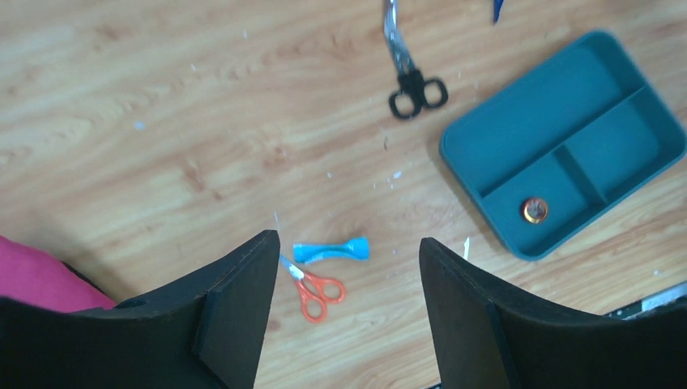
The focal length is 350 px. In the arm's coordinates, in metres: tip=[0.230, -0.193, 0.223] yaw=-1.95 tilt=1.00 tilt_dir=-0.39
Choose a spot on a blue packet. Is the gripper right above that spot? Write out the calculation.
Blue packet: pixel (330, 250)
Spot straight below the gripper: (347, 241)
Offset right in the image ≈ -0.017 m
Offset up in the image ≈ -0.009 m
Image right, in the arm's axes = (cos(yaw), sin(yaw)) = (cos(-1.95), sin(-1.95)) = (-0.370, -0.929)
Image up, in the arm's axes = (-sin(yaw), cos(yaw)) = (0.929, -0.370)
Move = offset right × image right + offset up × image up = -0.017 × (-0.370, -0.929) + (-0.009) × (0.929, -0.370) = (-0.002, 0.019) m
Target = tip + move = (0.230, -0.193) + (-0.002, 0.019) = (0.228, -0.174) m
Length of the move = √((-0.002)² + 0.019²) = 0.019 m
Lined up (within 0.02 m)? 0.019 < 0.02, so yes
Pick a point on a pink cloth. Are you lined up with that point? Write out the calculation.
Pink cloth: pixel (32, 276)
Spot straight below the gripper: (347, 241)
Offset right in the image ≈ -0.270 m
Offset up in the image ≈ -0.033 m
Image right, in the arm's axes = (cos(yaw), sin(yaw)) = (cos(-1.95), sin(-1.95)) = (-0.370, -0.929)
Image up, in the arm's axes = (-sin(yaw), cos(yaw)) = (0.929, -0.370)
Move = offset right × image right + offset up × image up = -0.270 × (-0.370, -0.929) + (-0.033) × (0.929, -0.370) = (0.069, 0.263) m
Target = tip + move = (0.230, -0.193) + (0.069, 0.263) = (0.299, 0.070) m
Length of the move = √(0.069² + 0.263²) = 0.272 m
Lined up (within 0.02 m)? 0.272 ≥ 0.02, so no
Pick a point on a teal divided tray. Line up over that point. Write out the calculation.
Teal divided tray: pixel (560, 121)
Spot straight below the gripper: (347, 241)
Offset right in the image ≈ 0.225 m
Offset up in the image ≈ 0.130 m
Image right, in the arm's axes = (cos(yaw), sin(yaw)) = (cos(-1.95), sin(-1.95)) = (-0.370, -0.929)
Image up, in the arm's axes = (-sin(yaw), cos(yaw)) = (0.929, -0.370)
Move = offset right × image right + offset up × image up = 0.225 × (-0.370, -0.929) + 0.130 × (0.929, -0.370) = (0.038, -0.257) m
Target = tip + move = (0.230, -0.193) + (0.038, -0.257) = (0.268, -0.450) m
Length of the move = √(0.038² + (-0.257)²) = 0.260 m
Lined up already (within 0.02 m)? 0.260 ≥ 0.02, so no
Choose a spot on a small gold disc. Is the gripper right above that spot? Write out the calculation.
Small gold disc: pixel (533, 209)
Spot straight below the gripper: (347, 241)
Offset right in the image ≈ 0.190 m
Offset up in the image ≈ 0.036 m
Image right, in the arm's axes = (cos(yaw), sin(yaw)) = (cos(-1.95), sin(-1.95)) = (-0.370, -0.929)
Image up, in the arm's axes = (-sin(yaw), cos(yaw)) = (0.929, -0.370)
Move = offset right × image right + offset up × image up = 0.190 × (-0.370, -0.929) + 0.036 × (0.929, -0.370) = (-0.037, -0.190) m
Target = tip + move = (0.230, -0.193) + (-0.037, -0.190) = (0.193, -0.383) m
Length of the move = √((-0.037)² + (-0.190)²) = 0.194 m
Lined up (within 0.02 m)? 0.194 ≥ 0.02, so no
